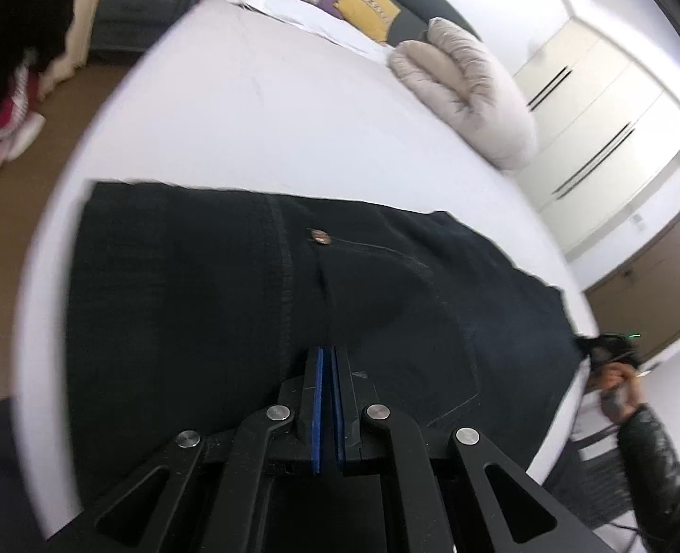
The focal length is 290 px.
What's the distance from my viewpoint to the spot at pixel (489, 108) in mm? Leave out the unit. 952
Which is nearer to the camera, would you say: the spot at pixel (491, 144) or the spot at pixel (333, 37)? spot at pixel (333, 37)
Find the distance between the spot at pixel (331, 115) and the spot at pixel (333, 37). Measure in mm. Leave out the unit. 922
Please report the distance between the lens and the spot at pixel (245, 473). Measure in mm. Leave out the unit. 58
